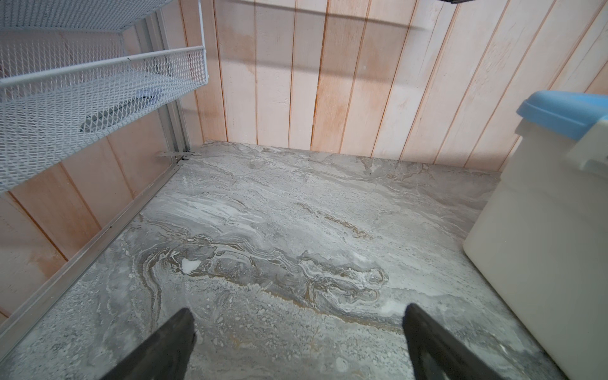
[request] Specify the displacement of the fingertips to the blue lid, resolved along the gripper's left-right, up-down and forward-back axes.
[reply] 0.215 meters right; 0.064 meters up; 0.125 meters forward
[request] What's the forward offset of the white storage box seen at [537, 240] from the fingertips along the tool axis?
[reply] 0.101 meters
[request] Looking down from my wrist, is the white storage box seen at [537, 240] off to my left? Yes or no?
[reply] no
